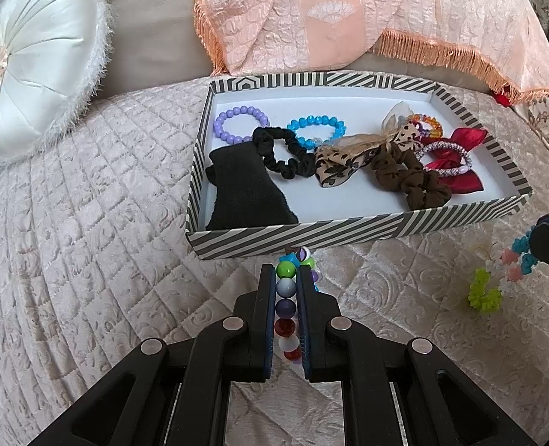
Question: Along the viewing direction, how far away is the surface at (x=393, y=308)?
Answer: 16.0cm

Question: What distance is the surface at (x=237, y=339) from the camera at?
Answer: 7.6cm

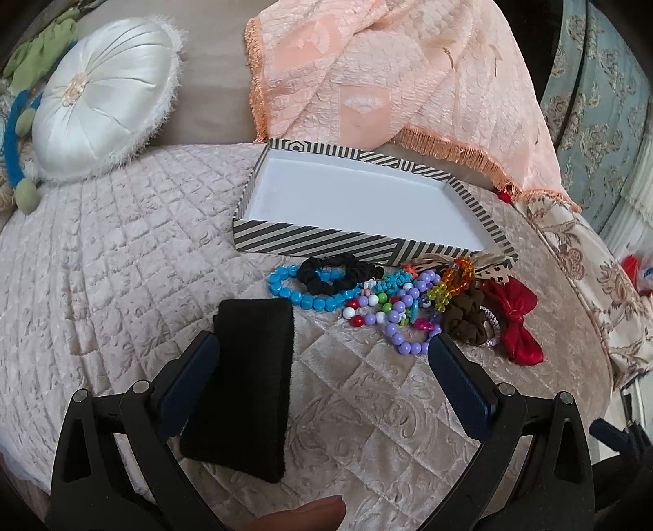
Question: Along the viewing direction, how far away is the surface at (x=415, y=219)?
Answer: 31.6cm

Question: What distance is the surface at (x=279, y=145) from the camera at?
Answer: 35.8cm

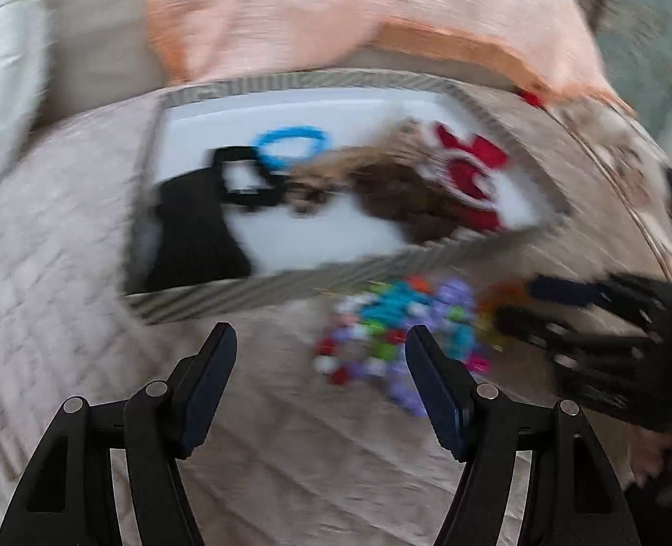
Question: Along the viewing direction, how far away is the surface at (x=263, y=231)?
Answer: 19.3cm

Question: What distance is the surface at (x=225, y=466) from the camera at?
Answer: 11.8cm

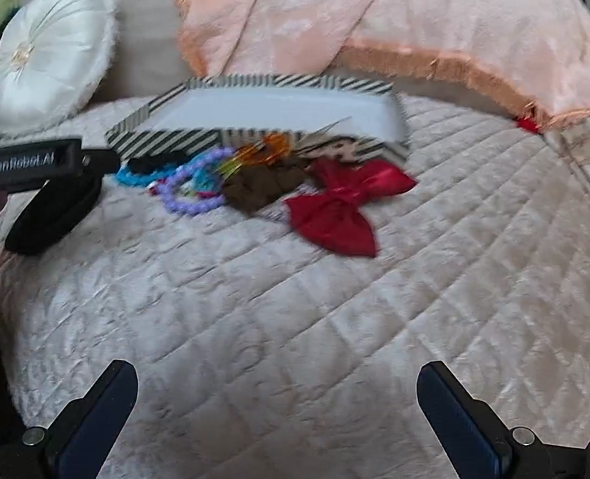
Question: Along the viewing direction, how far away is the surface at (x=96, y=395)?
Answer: 7.1cm

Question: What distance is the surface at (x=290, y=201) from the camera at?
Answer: 22.5cm

